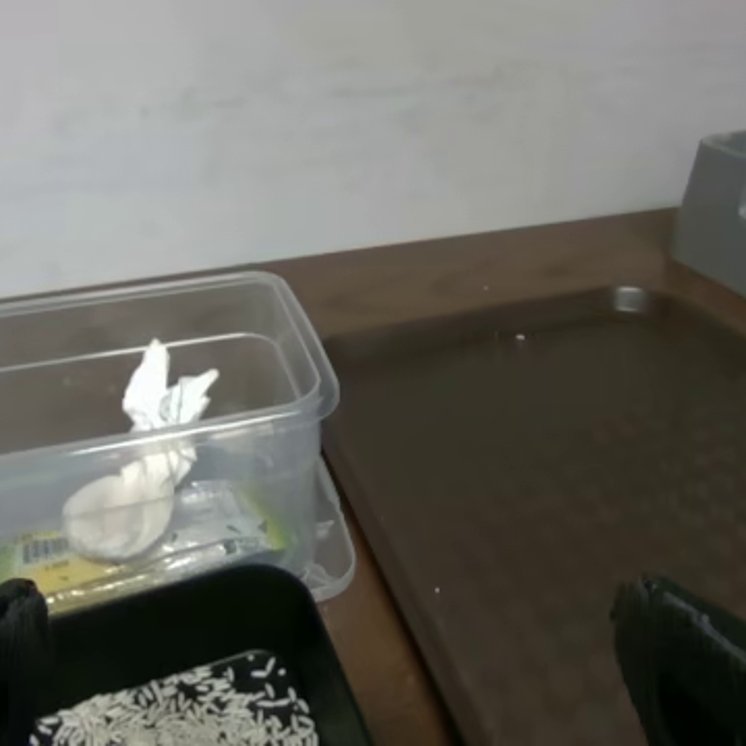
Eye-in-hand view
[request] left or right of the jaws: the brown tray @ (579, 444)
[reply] right
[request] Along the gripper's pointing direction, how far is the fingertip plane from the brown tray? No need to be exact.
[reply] 25 cm
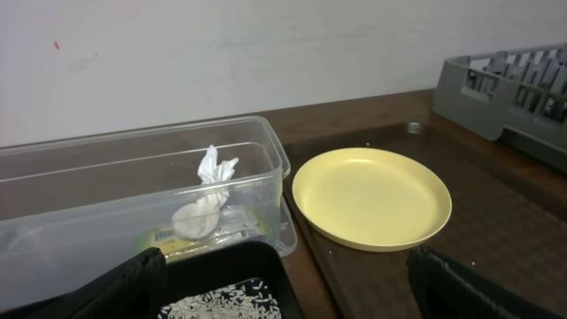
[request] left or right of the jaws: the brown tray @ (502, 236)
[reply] right
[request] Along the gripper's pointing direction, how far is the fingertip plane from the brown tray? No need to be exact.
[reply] 17 cm
